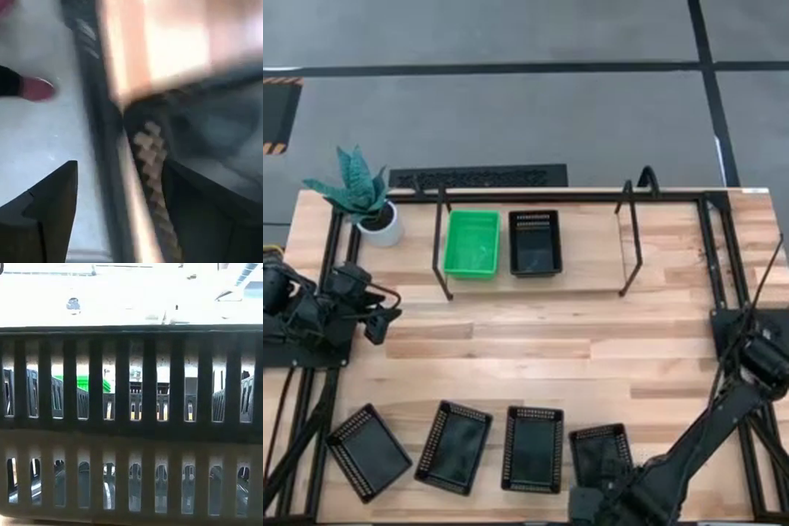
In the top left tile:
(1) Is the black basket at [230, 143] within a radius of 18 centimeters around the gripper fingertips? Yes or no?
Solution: yes
